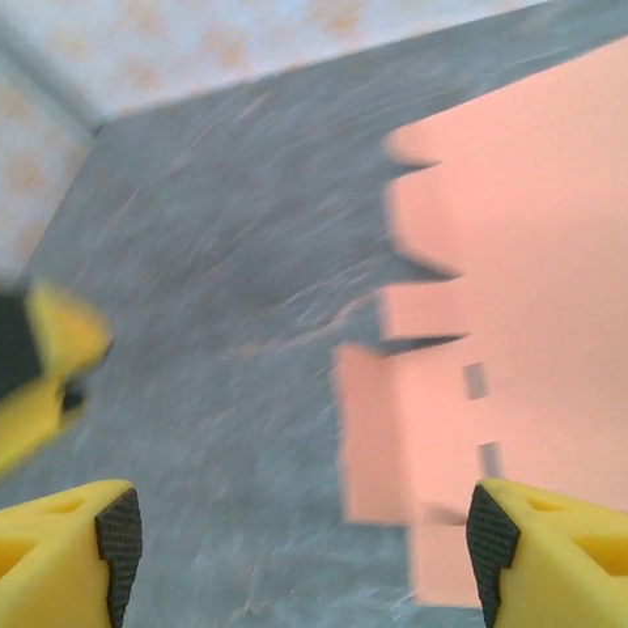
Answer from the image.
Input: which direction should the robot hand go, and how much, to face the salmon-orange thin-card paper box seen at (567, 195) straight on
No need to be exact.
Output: Right by 160 millimetres, up by 0 millimetres.
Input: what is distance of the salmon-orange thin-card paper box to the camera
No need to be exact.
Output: Around 306 millimetres.
